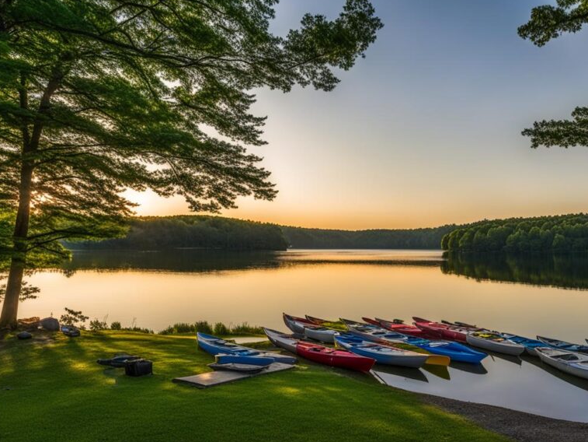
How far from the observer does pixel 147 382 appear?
9432 millimetres

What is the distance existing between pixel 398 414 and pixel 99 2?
1442 centimetres

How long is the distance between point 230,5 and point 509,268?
227 feet

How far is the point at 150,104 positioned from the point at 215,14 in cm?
337

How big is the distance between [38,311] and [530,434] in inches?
1341

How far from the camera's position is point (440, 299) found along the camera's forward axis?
37048mm

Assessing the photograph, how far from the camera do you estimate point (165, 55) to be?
12.1 m

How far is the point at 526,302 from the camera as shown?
3319cm

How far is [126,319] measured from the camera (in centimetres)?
2922

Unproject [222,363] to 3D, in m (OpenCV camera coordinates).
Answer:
(-1.92, 3.91, 11.25)

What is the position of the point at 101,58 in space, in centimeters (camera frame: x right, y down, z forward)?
(-611, -519, 1344)

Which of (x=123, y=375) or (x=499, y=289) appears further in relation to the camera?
(x=499, y=289)

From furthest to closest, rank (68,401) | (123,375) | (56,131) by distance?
(56,131)
(123,375)
(68,401)

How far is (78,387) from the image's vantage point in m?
9.18

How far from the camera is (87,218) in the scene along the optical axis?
17.5 metres

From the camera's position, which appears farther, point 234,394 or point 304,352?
point 304,352

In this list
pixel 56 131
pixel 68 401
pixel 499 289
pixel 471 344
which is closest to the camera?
pixel 68 401

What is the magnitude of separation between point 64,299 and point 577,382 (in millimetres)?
39568

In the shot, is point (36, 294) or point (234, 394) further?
point (36, 294)

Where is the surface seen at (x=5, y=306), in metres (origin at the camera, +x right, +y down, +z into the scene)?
(-10.83, 3.24, 16.23)

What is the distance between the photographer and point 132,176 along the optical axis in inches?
556

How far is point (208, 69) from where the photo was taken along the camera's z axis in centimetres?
1350

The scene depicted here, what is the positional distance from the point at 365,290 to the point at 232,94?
3412cm
